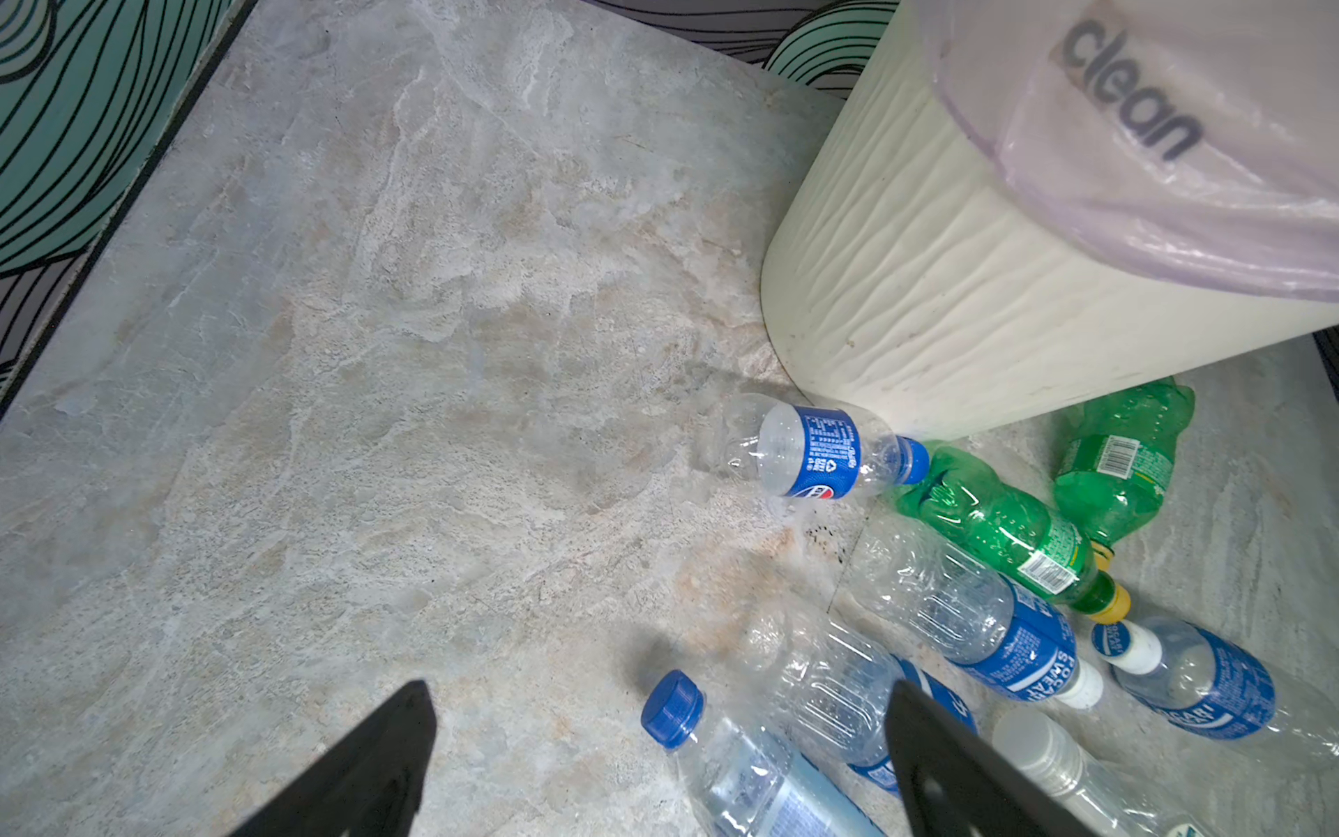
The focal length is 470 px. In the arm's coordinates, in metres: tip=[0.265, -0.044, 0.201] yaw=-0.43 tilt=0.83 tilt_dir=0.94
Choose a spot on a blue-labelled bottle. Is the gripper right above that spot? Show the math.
Blue-labelled bottle: pixel (755, 789)
Spot straight below the gripper: (579, 643)
Offset right in the image ≈ 0.083 m
Offset up in the image ≈ -0.060 m
Image right, in the arm's axes = (cos(yaw), sin(yaw)) = (cos(-0.43), sin(-0.43)) = (0.909, -0.417)
Image up, in the arm's axes = (-sin(yaw), cos(yaw)) = (0.417, 0.909)
Move = offset right × image right + offset up × image up = 0.083 × (0.909, -0.417) + (-0.060) × (0.417, 0.909) = (0.050, -0.089) m
Goal = tip + move = (0.265, -0.044) + (0.050, -0.089) = (0.315, -0.133) m
Distance to move = √(0.050² + (-0.089)²) = 0.102 m
Lined up (within 0.02 m)? 0.102 ≥ 0.02, so no
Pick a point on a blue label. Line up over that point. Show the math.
Blue label: pixel (830, 469)
Spot straight below the gripper: (579, 643)
Offset right in the image ≈ 0.144 m
Offset up in the image ≈ 0.092 m
Image right, in the arm's axes = (cos(yaw), sin(yaw)) = (cos(-0.43), sin(-0.43)) = (0.909, -0.417)
Image up, in the arm's axes = (-sin(yaw), cos(yaw)) = (0.417, 0.909)
Move = offset right × image right + offset up × image up = 0.144 × (0.909, -0.417) + 0.092 × (0.417, 0.909) = (0.169, 0.024) m
Goal = tip + move = (0.265, -0.044) + (0.169, 0.024) = (0.434, -0.020) m
Distance to move = √(0.169² + 0.024²) = 0.171 m
Lined up before the move (within 0.02 m)? 0.171 ≥ 0.02, so no
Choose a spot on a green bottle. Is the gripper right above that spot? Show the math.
Green bottle: pixel (992, 518)
Spot straight below the gripper: (579, 643)
Offset right in the image ≈ 0.259 m
Offset up in the image ≈ 0.068 m
Image right, in the arm's axes = (cos(yaw), sin(yaw)) = (cos(-0.43), sin(-0.43)) = (0.909, -0.417)
Image up, in the arm's axes = (-sin(yaw), cos(yaw)) = (0.417, 0.909)
Move = offset right × image right + offset up × image up = 0.259 × (0.909, -0.417) + 0.068 × (0.417, 0.909) = (0.264, -0.046) m
Goal = tip + move = (0.265, -0.044) + (0.264, -0.046) = (0.529, -0.090) m
Distance to move = √(0.264² + (-0.046)²) = 0.268 m
Lined up (within 0.02 m)? 0.268 ≥ 0.02, so no
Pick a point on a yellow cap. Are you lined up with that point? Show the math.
Yellow cap: pixel (1118, 608)
Spot straight below the gripper: (579, 643)
Offset right in the image ≈ 0.359 m
Offset up in the image ≈ 0.016 m
Image right, in the arm's axes = (cos(yaw), sin(yaw)) = (cos(-0.43), sin(-0.43)) = (0.909, -0.417)
Image up, in the arm's axes = (-sin(yaw), cos(yaw)) = (0.417, 0.909)
Move = offset right × image right + offset up × image up = 0.359 × (0.909, -0.417) + 0.016 × (0.417, 0.909) = (0.333, -0.135) m
Goal = tip + move = (0.265, -0.044) + (0.333, -0.135) = (0.598, -0.179) m
Distance to move = √(0.333² + (-0.135)²) = 0.359 m
Lined up (within 0.02 m)? 0.359 ≥ 0.02, so no
